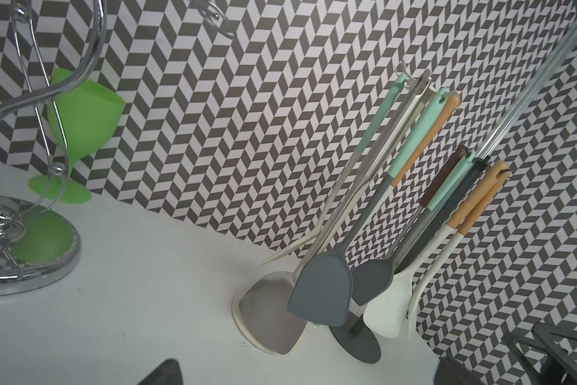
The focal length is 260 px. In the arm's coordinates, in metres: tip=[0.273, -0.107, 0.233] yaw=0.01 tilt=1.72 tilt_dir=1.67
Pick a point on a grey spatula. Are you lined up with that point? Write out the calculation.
Grey spatula: pixel (320, 293)
Spot straight below the gripper: below the picture
Error right in the picture ≈ 0.092 m
Error up in the picture ≈ 0.237 m
Picture right, in the arm's axes = (cos(yaw), sin(yaw)) = (cos(0.01), sin(0.01)) = (1.000, 0.010)
Picture up, in the arm's axes = (-sin(yaw), cos(yaw)) = (-0.010, 1.000)
Move = error right * picture right + error up * picture up = 0.092 * (1.000, 0.010) + 0.237 * (-0.010, 1.000) = (0.090, 0.238) m
New position = tip + move = (0.273, -0.107) + (0.090, 0.238) = (0.363, 0.131) m
Length of the move = sqrt(0.090^2 + 0.238^2) = 0.254 m
Lined up (within 0.02 m)? 0.254 >= 0.02, so no
